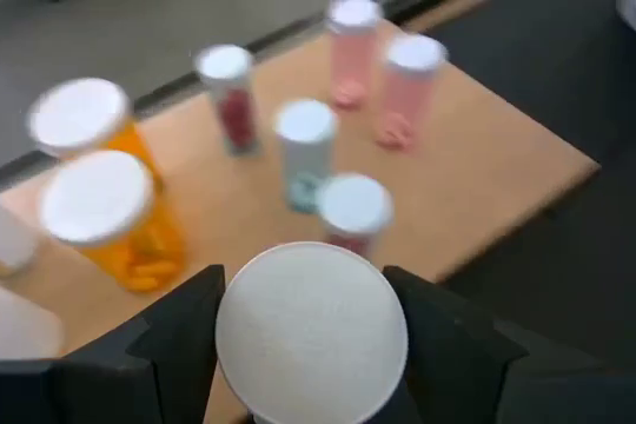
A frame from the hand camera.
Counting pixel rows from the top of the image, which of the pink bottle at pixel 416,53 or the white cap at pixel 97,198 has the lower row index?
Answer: the pink bottle
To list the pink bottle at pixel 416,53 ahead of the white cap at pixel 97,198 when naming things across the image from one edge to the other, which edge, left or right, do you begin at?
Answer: right
